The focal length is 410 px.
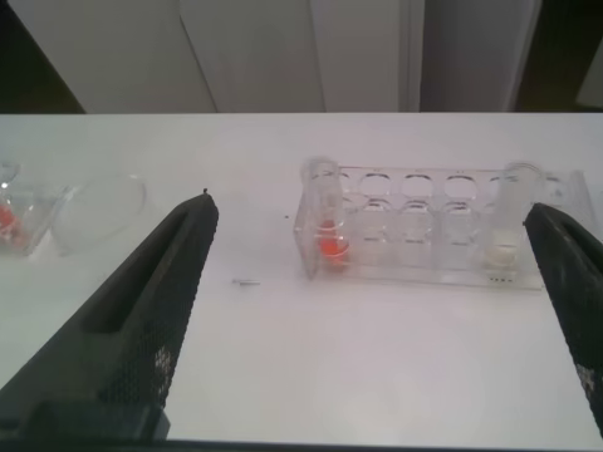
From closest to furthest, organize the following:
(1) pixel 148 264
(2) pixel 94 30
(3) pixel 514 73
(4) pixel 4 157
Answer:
(1) pixel 148 264, (4) pixel 4 157, (3) pixel 514 73, (2) pixel 94 30

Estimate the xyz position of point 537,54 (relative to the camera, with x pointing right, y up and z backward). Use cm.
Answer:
(104.1, 75.9, -171.0)

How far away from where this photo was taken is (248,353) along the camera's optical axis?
0.35 meters

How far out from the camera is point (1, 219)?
0.45 m

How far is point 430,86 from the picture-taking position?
1247 millimetres

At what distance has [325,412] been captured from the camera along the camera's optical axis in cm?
31.0

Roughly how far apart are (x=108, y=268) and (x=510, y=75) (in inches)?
40.17

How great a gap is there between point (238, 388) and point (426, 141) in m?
0.33

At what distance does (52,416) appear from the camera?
0.211ft

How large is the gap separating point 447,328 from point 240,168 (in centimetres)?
29.4

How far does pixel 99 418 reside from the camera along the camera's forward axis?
0.06m

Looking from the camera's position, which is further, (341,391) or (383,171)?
(383,171)

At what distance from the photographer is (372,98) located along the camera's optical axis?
41.86 inches

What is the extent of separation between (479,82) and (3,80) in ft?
8.39

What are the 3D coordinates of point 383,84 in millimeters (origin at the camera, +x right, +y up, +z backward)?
(206, 351, -1001)

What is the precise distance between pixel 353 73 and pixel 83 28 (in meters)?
0.79

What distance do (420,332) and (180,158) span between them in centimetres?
35.5

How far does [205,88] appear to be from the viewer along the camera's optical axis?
1428 mm

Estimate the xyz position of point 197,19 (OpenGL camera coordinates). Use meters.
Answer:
(-0.303, 0.612, -1.240)

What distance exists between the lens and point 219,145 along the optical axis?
52.2 centimetres

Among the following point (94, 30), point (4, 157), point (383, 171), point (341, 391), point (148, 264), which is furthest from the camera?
point (94, 30)

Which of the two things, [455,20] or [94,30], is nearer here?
[455,20]

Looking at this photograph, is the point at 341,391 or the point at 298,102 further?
the point at 298,102
